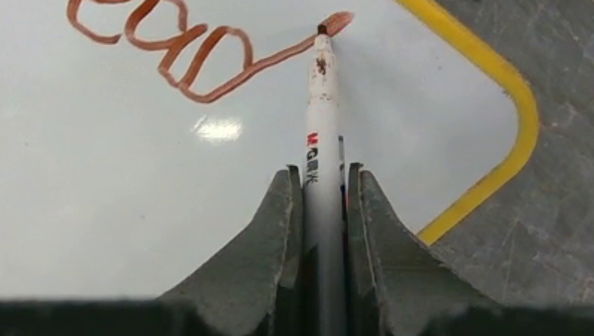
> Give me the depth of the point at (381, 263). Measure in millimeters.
It's 89 mm away.
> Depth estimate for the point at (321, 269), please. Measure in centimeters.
I'd estimate 9.4 cm.
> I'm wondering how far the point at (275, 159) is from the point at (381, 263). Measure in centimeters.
approx 11.9 cm
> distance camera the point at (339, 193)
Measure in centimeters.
Approximately 12.2 cm.
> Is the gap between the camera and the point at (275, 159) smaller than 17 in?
Yep.
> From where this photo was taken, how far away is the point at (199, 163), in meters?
Roughly 0.213 m.
